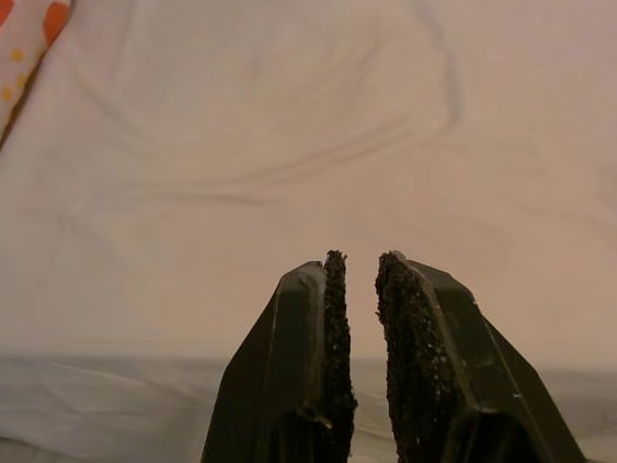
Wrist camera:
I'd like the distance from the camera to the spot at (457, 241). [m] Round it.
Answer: 0.37
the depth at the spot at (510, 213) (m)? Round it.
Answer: 0.38
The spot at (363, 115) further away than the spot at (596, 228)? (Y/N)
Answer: Y
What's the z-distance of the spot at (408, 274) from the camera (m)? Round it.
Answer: 0.09
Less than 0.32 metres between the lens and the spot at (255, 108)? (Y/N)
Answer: N
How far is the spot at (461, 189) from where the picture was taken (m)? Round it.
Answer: 0.40
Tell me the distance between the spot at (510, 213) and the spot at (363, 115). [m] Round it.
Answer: 0.17
